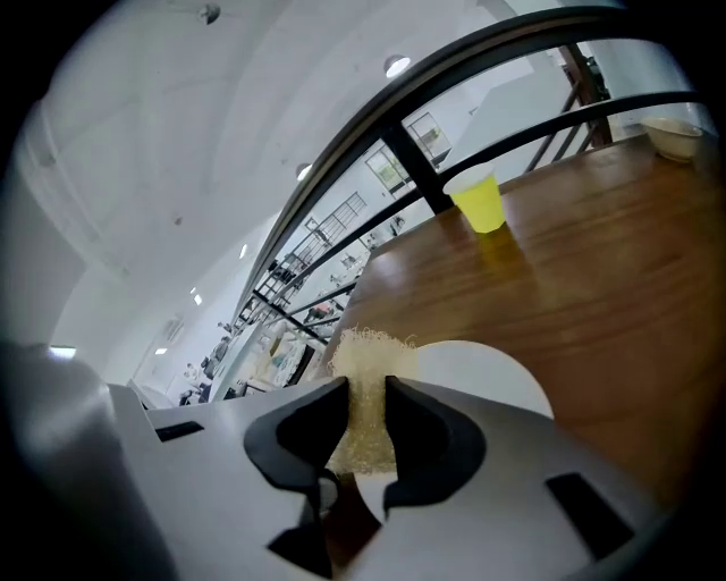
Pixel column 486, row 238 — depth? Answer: ~199 millimetres
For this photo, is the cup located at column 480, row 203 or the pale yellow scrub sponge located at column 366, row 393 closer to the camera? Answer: the pale yellow scrub sponge
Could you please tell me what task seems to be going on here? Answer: The gripper seems to be holding a pale, sponge-like item over a white plate, perhaps to wipe it or set it down.
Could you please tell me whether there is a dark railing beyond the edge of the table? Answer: Yes, there is a dark railing beyond the edge of the table.
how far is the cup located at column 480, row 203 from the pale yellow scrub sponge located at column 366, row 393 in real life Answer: ~235 millimetres
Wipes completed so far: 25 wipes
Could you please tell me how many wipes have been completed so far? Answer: So far, 25 wipes have been completed.
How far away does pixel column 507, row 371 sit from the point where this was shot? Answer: ~96 millimetres
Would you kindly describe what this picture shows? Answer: A gripper holds a pale, fibrous sponge-like item near a white plate on a shiny brown table, with a yellow cup, a pale bowl, a dark railing and a large white room beyond.
